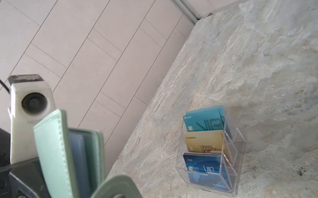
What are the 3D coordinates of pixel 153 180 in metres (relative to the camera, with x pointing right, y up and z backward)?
(-0.016, -0.195, -0.488)

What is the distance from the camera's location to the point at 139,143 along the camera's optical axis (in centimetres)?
63.7

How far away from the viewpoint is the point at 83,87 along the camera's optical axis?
0.693 meters

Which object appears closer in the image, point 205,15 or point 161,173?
point 161,173

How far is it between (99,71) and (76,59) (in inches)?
3.42

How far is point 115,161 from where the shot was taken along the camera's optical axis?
2.279 ft

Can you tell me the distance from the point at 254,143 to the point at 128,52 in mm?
550

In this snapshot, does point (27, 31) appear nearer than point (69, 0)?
Yes

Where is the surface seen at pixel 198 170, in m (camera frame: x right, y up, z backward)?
(0.071, -0.126, -0.364)

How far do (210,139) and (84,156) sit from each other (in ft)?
0.913

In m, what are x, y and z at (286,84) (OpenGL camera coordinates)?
(0.219, 0.022, -0.366)

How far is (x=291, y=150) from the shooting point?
0.984ft

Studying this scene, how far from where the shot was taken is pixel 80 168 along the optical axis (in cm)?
10.3

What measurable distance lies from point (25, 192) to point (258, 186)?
305 millimetres

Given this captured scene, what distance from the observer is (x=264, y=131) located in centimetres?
34.8

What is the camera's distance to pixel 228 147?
0.331 metres

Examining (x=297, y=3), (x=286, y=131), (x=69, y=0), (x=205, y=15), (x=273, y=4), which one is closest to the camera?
(x=286, y=131)

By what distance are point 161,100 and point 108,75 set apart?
0.226m

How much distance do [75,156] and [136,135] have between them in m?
0.585

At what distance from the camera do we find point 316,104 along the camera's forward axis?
31.3 cm

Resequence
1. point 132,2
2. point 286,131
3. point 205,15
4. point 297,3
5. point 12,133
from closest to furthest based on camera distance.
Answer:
point 12,133
point 286,131
point 297,3
point 132,2
point 205,15

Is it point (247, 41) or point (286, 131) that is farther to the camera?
point (247, 41)

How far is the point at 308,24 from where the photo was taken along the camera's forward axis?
0.404 metres
